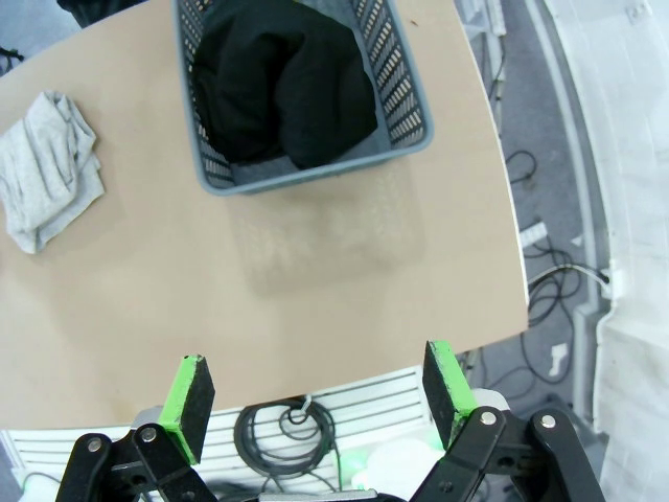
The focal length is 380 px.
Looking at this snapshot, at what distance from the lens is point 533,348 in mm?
1443

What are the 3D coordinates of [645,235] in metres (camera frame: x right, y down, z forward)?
(1.211, -0.099, 1.125)

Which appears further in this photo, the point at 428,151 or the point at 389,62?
the point at 428,151

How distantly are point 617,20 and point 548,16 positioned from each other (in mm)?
424

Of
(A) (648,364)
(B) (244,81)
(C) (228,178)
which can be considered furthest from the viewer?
(A) (648,364)

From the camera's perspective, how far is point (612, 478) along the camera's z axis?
4.188ft

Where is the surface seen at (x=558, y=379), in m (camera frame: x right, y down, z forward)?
(1.021, 0.535, 1.468)

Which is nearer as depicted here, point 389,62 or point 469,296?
point 389,62

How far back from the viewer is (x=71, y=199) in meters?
0.398

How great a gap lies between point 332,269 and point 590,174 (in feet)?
4.799

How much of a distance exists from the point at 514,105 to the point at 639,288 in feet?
2.995

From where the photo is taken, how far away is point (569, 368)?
1.467 metres

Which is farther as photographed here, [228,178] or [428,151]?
[428,151]

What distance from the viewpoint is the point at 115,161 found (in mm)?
435

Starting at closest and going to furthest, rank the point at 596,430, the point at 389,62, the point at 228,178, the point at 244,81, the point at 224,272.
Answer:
the point at 244,81
the point at 389,62
the point at 228,178
the point at 224,272
the point at 596,430

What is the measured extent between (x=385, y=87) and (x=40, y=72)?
525 millimetres

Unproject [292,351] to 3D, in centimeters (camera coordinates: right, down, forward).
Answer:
(-5.3, 11.5, 47.2)

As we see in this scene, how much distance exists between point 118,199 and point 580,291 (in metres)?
1.702

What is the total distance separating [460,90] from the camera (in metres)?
0.455

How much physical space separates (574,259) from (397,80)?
1.433 metres

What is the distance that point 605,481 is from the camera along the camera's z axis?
1.318m

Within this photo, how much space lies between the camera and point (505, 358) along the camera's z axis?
4.709ft

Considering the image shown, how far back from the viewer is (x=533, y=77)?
133.4cm
